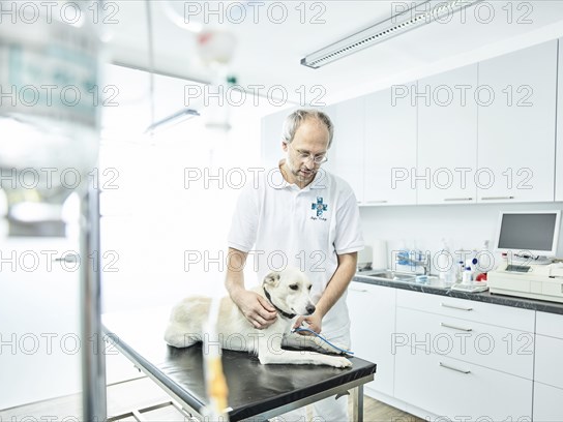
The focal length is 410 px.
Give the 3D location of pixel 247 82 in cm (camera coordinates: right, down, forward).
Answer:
(-31, -118, 372)

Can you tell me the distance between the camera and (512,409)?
2.19 m

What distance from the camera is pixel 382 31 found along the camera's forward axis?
2387 millimetres

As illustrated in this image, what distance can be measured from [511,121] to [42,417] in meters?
3.58

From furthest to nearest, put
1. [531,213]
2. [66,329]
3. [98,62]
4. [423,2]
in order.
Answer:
[66,329], [531,213], [423,2], [98,62]

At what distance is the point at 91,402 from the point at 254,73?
332cm

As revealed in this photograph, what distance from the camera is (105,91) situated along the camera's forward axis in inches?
18.7

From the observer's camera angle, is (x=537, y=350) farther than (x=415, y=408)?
No

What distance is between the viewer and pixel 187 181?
414 cm

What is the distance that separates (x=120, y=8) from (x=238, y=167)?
2.74 meters

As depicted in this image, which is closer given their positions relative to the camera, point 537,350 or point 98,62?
point 98,62

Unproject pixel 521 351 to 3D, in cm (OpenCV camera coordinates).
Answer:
(129, 76, 217)

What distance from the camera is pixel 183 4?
2305 millimetres

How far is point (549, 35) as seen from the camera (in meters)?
2.59

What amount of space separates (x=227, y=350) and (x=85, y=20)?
123cm

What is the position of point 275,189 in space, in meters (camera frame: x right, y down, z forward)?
(-0.02, -0.09, 1.72)

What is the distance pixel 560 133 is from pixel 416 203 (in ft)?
3.25

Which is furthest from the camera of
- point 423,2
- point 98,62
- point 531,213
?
point 531,213

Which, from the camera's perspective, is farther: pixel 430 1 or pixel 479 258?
pixel 479 258

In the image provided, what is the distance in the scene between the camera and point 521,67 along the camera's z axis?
8.06 ft

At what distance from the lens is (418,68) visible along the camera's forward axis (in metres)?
3.35

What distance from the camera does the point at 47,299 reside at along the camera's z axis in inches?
115

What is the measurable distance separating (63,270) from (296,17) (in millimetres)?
2402
